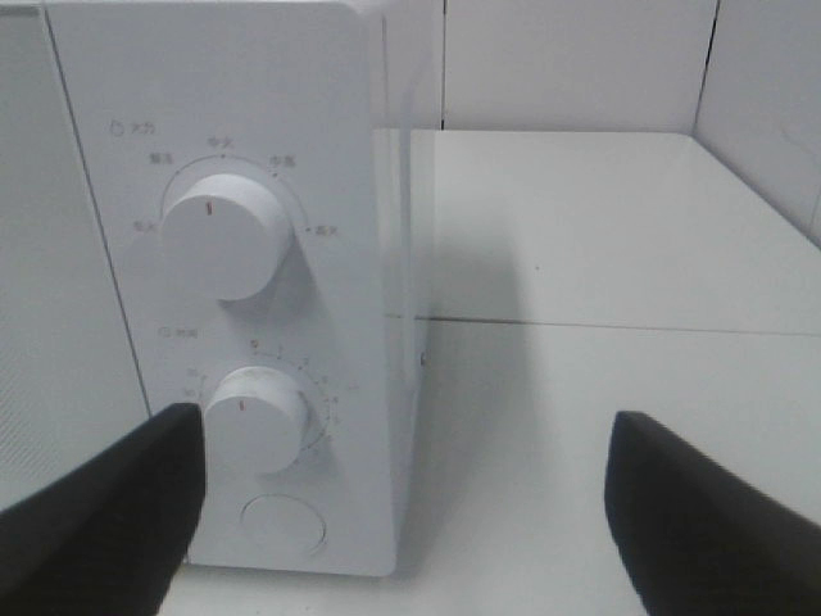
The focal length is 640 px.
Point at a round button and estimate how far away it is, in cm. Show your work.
Location: (226, 234)
Edge pixels: (180, 283), (271, 192)
Span in the image = √((271 − 180)² + (283 − 192)²) = 129 px
Real span ≈ 4.0 cm
Distance from the camera = focal length × real span ÷ span in the image = 640 × 4.0 ÷ 129 = 19.8 cm
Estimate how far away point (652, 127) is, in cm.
92.9
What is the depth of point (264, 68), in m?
0.184
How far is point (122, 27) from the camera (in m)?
0.181
